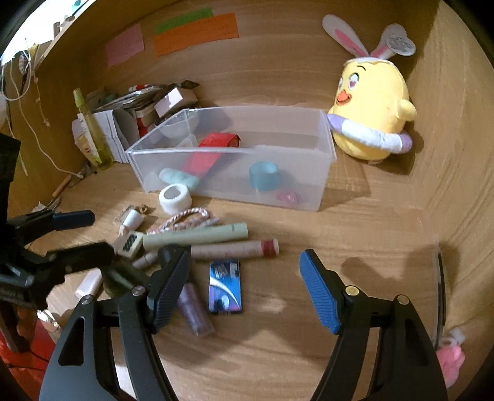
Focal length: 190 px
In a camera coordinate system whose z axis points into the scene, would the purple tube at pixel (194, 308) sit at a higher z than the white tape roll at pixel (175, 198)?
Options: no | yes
no
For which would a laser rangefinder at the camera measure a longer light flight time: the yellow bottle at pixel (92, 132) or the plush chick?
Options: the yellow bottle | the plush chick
the yellow bottle
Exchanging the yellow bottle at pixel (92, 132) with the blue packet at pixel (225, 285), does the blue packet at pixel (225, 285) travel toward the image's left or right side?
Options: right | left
left
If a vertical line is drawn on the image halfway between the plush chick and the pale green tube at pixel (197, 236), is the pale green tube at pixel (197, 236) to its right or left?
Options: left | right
left
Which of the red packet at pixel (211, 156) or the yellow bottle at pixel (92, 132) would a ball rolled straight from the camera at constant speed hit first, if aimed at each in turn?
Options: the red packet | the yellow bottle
the red packet
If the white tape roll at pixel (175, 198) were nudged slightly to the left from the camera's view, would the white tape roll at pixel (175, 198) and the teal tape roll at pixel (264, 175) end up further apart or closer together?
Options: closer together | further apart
further apart
